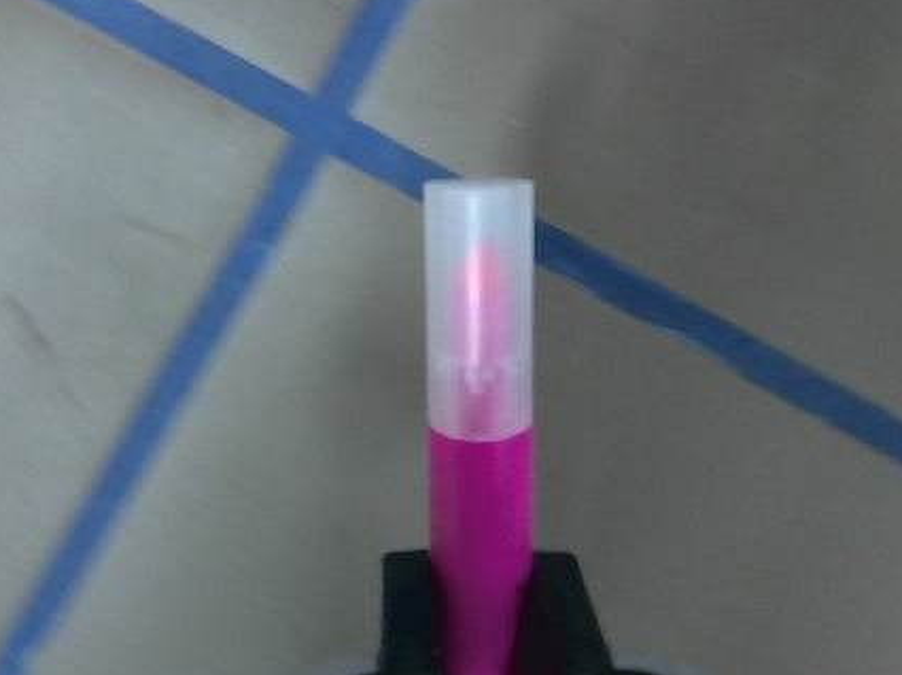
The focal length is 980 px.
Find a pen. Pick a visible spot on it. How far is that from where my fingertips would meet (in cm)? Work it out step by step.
Where the fingertips would meet: pixel (478, 612), depth ≈ 16.0 cm
Pen: pixel (478, 223), depth ≈ 14.1 cm
Forward = object depth - fingertip depth = 14.1 - 16.0 = -1.9 cm
Right of the fingertips ≈ -0.1 cm
Down from the fingertips ≈ -6.3 cm
Total distance = √(forward² + right² + down²) = √((-1.9)² + (-0.1)² + (-6.3)²) = 6.6 cm
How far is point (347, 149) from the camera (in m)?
0.236
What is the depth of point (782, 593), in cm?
26.1
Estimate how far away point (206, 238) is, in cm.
24.1
